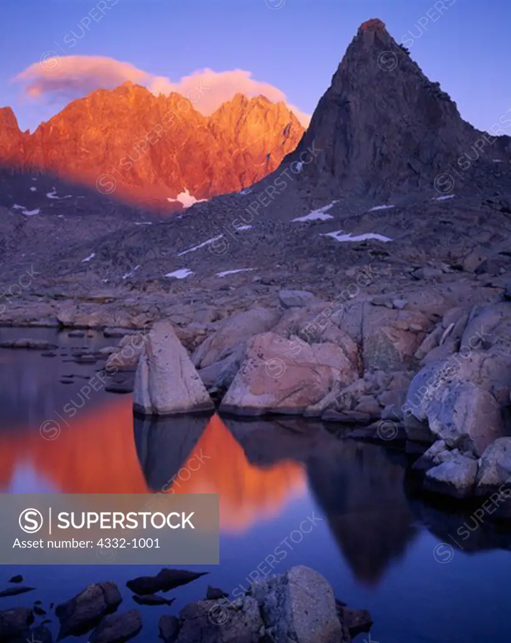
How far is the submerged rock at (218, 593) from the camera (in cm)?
739.8
